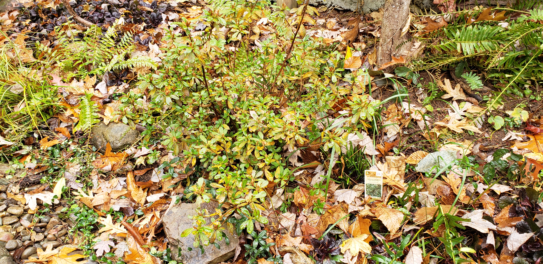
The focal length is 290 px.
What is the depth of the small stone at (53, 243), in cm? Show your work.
Endpoints: (42, 245), (60, 243)
Actual size ≈ 13.6 cm
Apparent size = sqrt((60 - 42)^2 + (245 - 243)^2) = 18 px
Depth = focal length * actual size / apparent size = 290 * 13.6 / 18 = 219.1 cm
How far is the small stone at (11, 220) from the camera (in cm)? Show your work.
Endpoints: (2, 220), (19, 220)
Actual size ≈ 13.1 cm
Apparent size = 19 - 2 = 17 px
Depth = focal length * actual size / apparent size = 290 * 13.1 / 17 = 223.5 cm
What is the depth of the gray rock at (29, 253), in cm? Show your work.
Endpoints: (20, 258), (36, 247)
Actual size ≈ 13.9 cm
Apparent size = sqrt((36 - 20)^2 + (258 - 247)^2) = 19 px
Depth = focal length * actual size / apparent size = 290 * 13.9 / 19 = 212.2 cm
